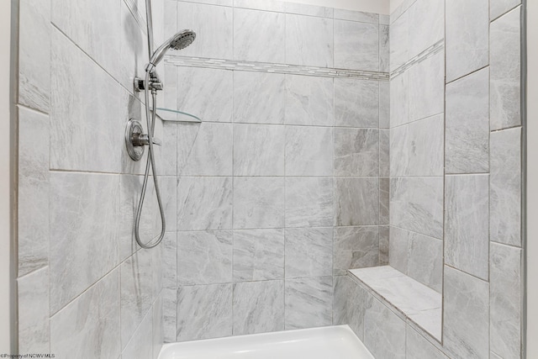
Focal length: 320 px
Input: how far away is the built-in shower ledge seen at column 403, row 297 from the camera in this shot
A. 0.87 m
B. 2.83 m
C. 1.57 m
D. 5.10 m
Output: C
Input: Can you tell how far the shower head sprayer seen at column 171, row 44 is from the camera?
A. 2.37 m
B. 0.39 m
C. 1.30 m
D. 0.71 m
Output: C
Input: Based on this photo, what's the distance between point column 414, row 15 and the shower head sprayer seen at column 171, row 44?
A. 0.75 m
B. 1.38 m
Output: B
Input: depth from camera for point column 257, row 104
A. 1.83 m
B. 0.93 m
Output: A
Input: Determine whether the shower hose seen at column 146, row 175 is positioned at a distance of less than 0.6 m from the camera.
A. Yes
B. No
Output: B
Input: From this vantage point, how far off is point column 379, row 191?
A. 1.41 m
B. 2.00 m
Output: B
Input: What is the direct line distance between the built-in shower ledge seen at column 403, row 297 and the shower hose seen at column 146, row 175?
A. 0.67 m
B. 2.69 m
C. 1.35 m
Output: C
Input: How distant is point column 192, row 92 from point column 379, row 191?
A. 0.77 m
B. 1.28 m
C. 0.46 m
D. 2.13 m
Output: B
